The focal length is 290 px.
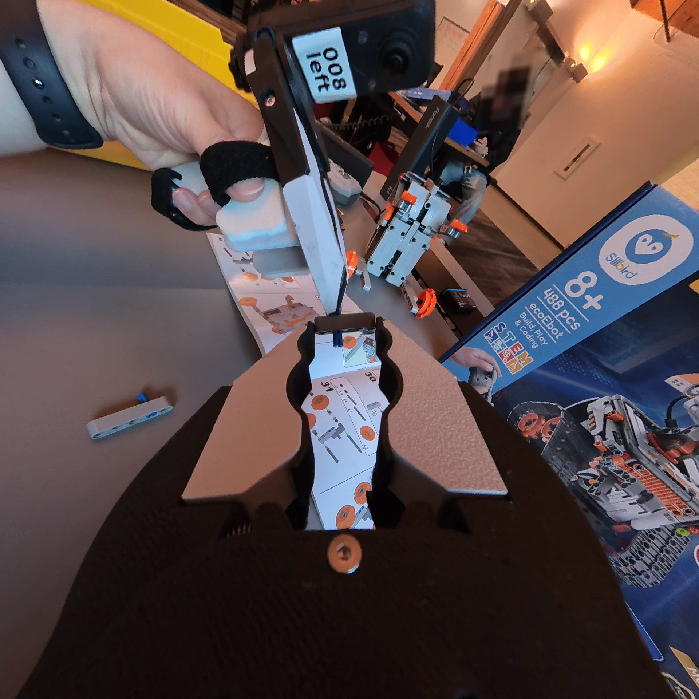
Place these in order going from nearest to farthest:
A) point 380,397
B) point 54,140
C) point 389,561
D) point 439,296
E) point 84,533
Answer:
1. point 389,561
2. point 84,533
3. point 54,140
4. point 380,397
5. point 439,296

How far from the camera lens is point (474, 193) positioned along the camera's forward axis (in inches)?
95.01

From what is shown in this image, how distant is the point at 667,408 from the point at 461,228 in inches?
8.86

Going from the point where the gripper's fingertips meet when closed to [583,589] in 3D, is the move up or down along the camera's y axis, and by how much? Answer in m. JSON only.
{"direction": "down", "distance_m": 0.053}

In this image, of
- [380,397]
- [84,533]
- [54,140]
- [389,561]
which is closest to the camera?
[389,561]

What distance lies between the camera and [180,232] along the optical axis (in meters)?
0.278

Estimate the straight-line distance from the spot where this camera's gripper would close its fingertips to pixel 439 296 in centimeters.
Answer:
34.5

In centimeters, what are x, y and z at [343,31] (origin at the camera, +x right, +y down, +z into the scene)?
(-0.3, -17.4, 16.0)

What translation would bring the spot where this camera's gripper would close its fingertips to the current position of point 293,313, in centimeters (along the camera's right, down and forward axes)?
(-4.9, -2.0, 11.5)

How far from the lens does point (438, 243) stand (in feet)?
1.989

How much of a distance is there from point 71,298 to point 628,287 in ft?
1.263

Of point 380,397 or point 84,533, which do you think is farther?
point 380,397

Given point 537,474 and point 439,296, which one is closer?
point 537,474

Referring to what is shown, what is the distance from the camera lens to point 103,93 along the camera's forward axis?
0.149 meters

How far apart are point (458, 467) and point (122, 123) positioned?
9.04 inches

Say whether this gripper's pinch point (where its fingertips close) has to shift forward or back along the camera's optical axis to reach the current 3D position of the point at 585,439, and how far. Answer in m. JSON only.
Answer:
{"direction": "forward", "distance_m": 0.082}

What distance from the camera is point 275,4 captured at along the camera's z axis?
3277 mm

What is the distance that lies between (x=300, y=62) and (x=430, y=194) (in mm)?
197

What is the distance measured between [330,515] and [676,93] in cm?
791.5

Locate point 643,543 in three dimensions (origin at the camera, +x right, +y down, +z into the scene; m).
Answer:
(0.213, 0.140, 0.212)

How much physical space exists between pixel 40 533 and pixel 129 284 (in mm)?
162

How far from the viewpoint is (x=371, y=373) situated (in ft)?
0.921

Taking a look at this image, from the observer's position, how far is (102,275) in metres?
0.216

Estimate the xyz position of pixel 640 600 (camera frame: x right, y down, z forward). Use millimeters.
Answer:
(215, 185, 216)

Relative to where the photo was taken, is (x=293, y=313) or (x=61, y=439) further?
(x=293, y=313)

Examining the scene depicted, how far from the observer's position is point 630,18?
4863mm

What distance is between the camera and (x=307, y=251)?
0.143 meters
